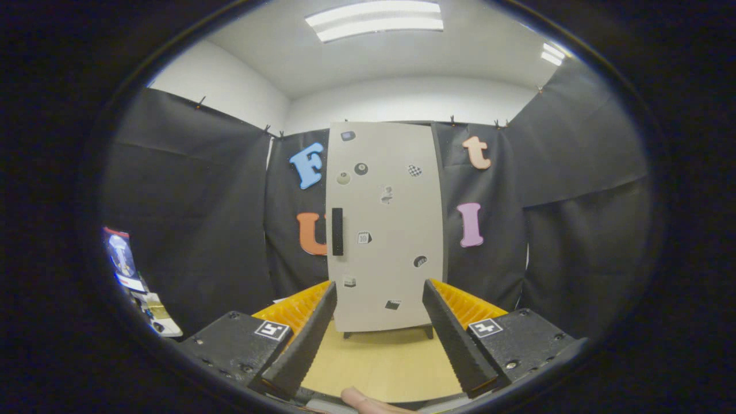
How far does the camera sit from the tall pale shoe cabinet located at (385, 230)?

51.8 cm

Depth ordering question: pixel (269, 249) in front of pixel (299, 86) relative to the camera? True or false?

true

Is the dark vertical handle located at (337, 232) more remote from the camera than pixel (456, 254)? True or false?

false

distance camera pixel (455, 89)

152.2 cm

